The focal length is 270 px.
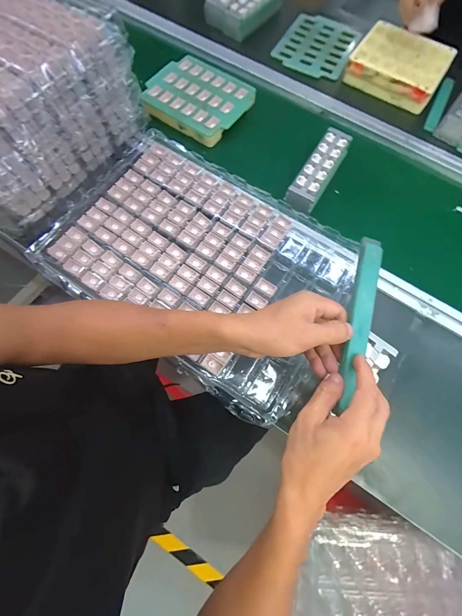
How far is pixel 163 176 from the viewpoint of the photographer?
0.539m

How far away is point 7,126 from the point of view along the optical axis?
1.182 feet

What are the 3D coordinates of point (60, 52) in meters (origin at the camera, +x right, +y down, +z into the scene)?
(-0.262, -0.392, 0.408)

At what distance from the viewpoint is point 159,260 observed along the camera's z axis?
472 millimetres

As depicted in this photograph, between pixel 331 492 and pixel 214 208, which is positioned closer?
pixel 331 492

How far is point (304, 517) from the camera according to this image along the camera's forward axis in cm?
24.6

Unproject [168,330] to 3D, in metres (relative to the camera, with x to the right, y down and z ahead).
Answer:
(-0.071, 0.025, 0.298)

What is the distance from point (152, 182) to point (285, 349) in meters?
0.433

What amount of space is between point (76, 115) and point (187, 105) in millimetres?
258

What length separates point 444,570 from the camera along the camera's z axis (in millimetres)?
503

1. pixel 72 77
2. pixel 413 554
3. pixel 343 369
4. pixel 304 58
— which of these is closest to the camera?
pixel 343 369

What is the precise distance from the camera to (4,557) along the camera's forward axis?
156 millimetres

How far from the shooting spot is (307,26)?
71.9 centimetres

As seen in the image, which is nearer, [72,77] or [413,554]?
[72,77]

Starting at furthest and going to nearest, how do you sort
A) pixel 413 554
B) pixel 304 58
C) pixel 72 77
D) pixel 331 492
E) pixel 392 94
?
1. pixel 304 58
2. pixel 392 94
3. pixel 413 554
4. pixel 72 77
5. pixel 331 492

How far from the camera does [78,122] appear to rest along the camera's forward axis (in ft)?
1.497

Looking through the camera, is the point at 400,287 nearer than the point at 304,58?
Yes

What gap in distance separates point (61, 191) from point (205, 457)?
57.2cm

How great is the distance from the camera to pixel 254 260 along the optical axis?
18.92 inches

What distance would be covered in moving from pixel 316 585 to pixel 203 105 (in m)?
0.997

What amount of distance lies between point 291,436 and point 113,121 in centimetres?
62.6

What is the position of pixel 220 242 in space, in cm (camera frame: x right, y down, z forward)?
(-2.0, -12.1, 48.8)

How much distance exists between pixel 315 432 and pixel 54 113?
0.557 meters
